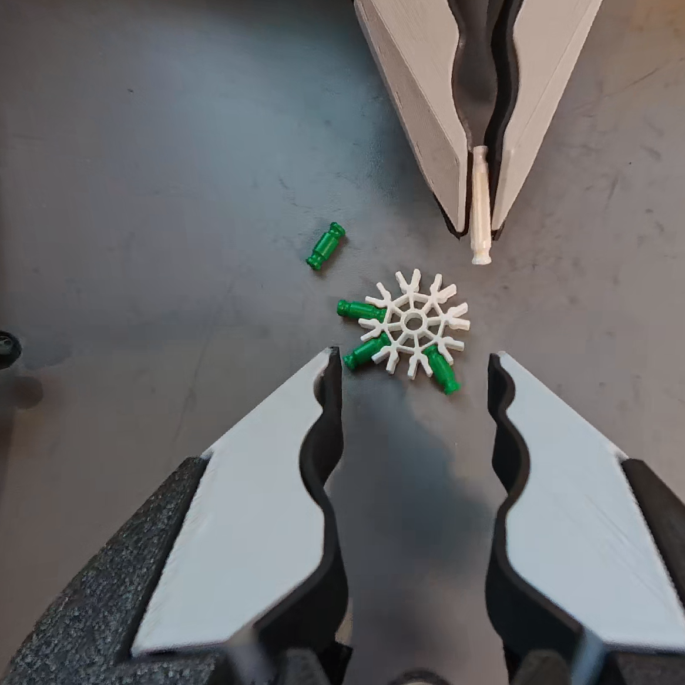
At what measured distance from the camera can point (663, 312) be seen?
14.8 cm

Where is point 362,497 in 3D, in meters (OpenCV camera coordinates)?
(0.008, 0.054, 0.157)

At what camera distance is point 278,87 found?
0.208 metres

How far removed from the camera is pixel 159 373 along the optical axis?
7.39 inches

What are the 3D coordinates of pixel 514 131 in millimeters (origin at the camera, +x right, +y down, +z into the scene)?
(49, -57, 135)

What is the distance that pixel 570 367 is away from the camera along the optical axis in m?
0.151

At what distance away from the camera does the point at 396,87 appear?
0.451 feet

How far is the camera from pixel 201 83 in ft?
0.712

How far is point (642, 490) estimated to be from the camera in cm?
7.5

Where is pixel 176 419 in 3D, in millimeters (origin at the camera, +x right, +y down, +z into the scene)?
(-58, 30, 181)

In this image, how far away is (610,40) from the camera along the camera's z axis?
0.588 feet

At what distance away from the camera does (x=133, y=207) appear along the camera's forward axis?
0.687 feet

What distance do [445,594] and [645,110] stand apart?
18.5cm
